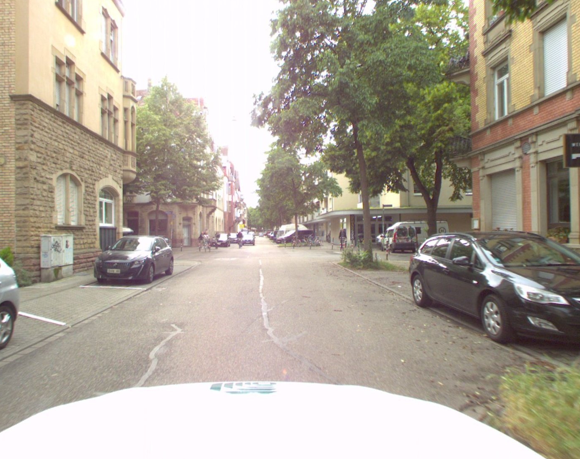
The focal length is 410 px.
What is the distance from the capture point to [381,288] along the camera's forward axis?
36.3 ft

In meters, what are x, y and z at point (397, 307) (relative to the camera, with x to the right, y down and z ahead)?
(2.00, 1.50, 8.29)

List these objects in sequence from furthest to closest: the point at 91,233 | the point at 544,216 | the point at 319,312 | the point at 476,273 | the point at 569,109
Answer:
the point at 91,233 > the point at 544,216 > the point at 569,109 > the point at 319,312 > the point at 476,273

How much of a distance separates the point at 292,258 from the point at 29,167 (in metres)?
13.9

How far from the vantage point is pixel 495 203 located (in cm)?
1588

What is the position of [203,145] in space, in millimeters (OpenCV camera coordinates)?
(-7089, -6598, 31684)

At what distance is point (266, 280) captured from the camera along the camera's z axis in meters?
12.6

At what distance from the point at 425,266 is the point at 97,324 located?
614 cm

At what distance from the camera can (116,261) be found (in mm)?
11363

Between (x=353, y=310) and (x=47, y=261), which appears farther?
(x=47, y=261)

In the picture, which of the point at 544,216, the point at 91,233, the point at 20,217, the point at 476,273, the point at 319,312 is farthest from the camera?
the point at 91,233

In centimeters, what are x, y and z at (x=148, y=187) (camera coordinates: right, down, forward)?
(-1071, -310, 2914)

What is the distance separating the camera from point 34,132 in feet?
36.7

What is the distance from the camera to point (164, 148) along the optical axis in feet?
99.2

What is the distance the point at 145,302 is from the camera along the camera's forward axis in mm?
8796

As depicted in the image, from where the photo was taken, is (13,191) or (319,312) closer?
(319,312)

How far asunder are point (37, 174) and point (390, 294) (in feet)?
34.4

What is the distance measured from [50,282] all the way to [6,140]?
428 centimetres

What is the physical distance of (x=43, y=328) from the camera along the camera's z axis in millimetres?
6143

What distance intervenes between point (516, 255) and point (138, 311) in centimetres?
704

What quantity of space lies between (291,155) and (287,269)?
2894cm

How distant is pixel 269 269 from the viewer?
1590 centimetres

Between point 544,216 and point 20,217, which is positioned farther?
point 544,216
